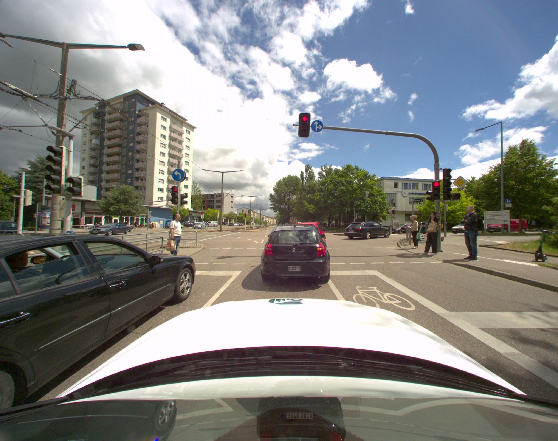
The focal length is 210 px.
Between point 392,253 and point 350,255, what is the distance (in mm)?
1966

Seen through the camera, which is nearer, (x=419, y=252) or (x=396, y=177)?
(x=419, y=252)

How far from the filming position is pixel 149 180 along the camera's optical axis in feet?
204

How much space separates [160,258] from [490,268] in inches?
318

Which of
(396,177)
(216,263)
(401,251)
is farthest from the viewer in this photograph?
(396,177)

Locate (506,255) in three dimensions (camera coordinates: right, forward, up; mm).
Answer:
(9663, 9007, -1559)

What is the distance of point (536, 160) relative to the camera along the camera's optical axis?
18294 millimetres

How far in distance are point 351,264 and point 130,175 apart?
249 ft

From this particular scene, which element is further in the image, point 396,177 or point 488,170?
point 396,177

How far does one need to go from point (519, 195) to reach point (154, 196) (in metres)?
73.9

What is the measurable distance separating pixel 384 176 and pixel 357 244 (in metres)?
34.2

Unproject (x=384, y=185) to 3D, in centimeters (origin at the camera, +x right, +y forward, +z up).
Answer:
(2042, 4187, 657)

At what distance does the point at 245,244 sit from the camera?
13958 mm

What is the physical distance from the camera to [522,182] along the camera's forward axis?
18454 millimetres

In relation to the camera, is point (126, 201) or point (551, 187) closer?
point (551, 187)

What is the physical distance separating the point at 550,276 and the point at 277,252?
673 centimetres

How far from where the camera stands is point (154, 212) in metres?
58.4

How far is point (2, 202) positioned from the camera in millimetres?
36052

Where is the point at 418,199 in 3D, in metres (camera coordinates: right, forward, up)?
(10.17, 15.69, 1.49)

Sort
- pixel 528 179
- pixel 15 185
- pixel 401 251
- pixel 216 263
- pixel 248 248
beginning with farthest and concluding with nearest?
pixel 15 185, pixel 528 179, pixel 248 248, pixel 401 251, pixel 216 263

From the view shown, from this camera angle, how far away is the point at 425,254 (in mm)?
8680

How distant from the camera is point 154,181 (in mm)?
62134

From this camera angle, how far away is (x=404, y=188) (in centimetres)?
4256
